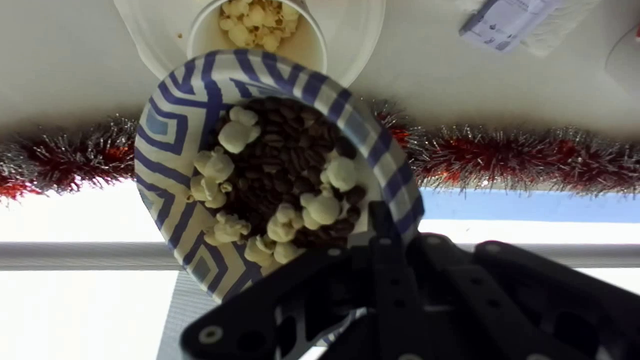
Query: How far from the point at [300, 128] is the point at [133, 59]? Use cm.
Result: 26.1 centimetres
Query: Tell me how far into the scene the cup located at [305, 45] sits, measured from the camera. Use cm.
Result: 29.1 centimetres
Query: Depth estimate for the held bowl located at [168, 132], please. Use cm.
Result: 18.5 centimetres
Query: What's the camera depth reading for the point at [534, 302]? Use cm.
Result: 10.9 centimetres
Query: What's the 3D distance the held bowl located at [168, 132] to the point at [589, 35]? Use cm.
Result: 41.6 centimetres
